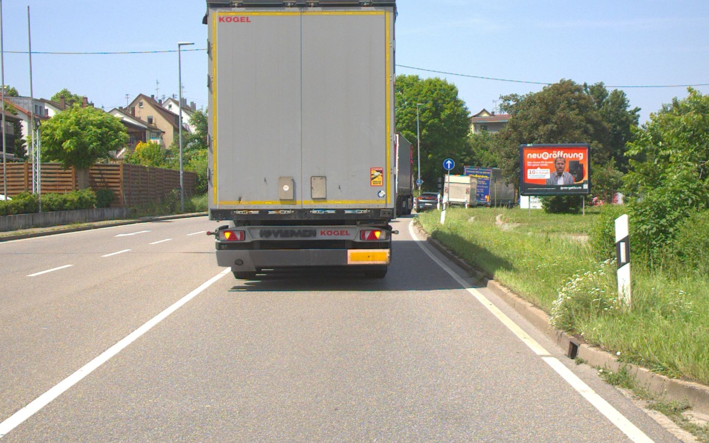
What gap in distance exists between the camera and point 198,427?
8712 mm

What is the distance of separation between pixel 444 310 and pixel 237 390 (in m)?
6.45

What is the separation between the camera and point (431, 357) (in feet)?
40.1

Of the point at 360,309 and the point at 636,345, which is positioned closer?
the point at 636,345

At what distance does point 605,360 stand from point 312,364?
2.42 m

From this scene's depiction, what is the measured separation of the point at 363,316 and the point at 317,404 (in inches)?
240

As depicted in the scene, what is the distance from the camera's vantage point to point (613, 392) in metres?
10.3

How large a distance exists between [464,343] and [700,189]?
11.6 m

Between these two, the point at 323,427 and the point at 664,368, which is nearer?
the point at 323,427

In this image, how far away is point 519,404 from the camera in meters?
9.74

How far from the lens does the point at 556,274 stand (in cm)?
1761

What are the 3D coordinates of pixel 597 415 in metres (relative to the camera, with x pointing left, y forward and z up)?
(-1.62, 9.25, -1.28)

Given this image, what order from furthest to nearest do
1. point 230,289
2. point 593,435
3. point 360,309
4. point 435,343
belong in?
point 230,289 > point 360,309 > point 435,343 > point 593,435

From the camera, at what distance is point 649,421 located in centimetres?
905

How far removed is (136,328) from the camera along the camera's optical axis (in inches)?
566

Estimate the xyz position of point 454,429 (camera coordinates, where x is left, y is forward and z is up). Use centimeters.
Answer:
(-63, 877, -130)

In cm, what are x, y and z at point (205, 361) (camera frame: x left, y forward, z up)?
(126, 1185, -118)

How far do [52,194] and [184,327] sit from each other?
3127cm

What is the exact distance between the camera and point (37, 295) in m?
18.2

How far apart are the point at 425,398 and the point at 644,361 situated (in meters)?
1.85

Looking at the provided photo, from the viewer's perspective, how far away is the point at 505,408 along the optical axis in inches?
373

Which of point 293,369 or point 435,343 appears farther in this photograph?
point 435,343

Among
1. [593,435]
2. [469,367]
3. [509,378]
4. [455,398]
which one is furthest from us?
[469,367]
